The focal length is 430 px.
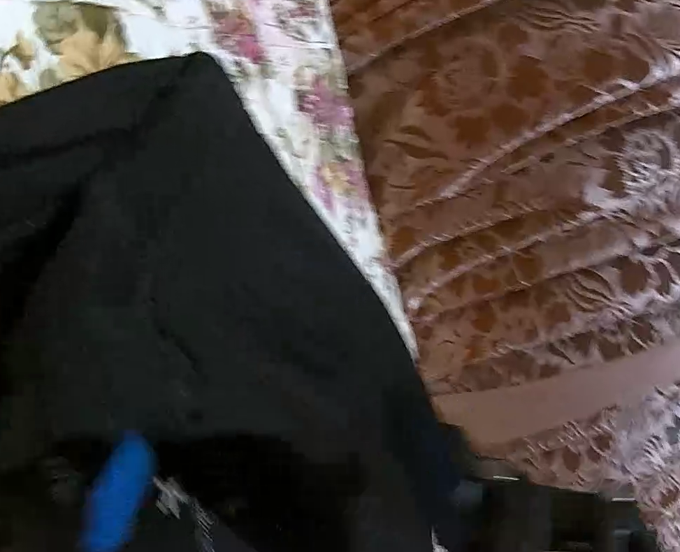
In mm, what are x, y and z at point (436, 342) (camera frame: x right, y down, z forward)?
(167, 112, 718)

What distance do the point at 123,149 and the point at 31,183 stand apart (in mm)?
40

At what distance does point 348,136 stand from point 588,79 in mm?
339

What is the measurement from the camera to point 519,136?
50.8 centimetres

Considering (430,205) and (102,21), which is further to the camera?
(430,205)

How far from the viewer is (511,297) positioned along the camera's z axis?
65.5 centimetres

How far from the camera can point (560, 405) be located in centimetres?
65.0

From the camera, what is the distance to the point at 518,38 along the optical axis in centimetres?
46.6

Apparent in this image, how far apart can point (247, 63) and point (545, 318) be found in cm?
56.7

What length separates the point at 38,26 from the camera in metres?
0.086

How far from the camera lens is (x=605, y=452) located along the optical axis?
72.6 centimetres

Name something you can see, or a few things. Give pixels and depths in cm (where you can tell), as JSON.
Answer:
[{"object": "brown patterned curtain", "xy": [595, 131], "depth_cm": 48.3}, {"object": "black pants", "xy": [141, 284]}]

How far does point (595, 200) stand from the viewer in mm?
523

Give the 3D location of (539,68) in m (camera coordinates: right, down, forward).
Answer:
(0.269, -0.262, 0.468)

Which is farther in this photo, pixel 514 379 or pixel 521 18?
pixel 514 379

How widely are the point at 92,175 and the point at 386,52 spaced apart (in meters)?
0.538

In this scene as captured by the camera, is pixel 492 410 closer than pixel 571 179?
No

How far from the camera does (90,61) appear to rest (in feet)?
0.365
